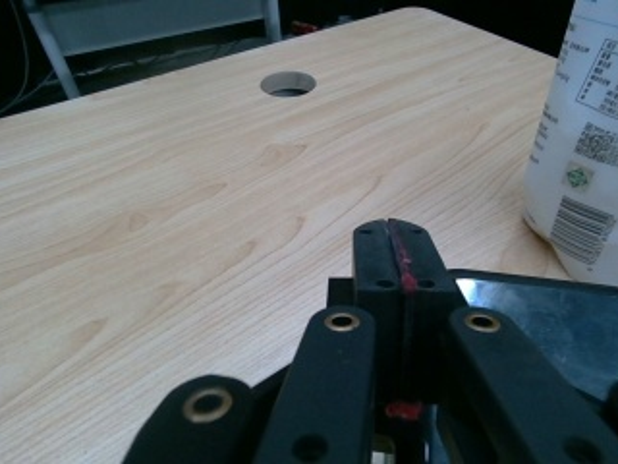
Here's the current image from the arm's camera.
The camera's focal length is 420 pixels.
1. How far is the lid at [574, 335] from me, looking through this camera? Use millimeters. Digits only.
84
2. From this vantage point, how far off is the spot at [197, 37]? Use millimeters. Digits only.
1533
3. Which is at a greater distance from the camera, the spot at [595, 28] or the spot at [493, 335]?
spot at [595, 28]
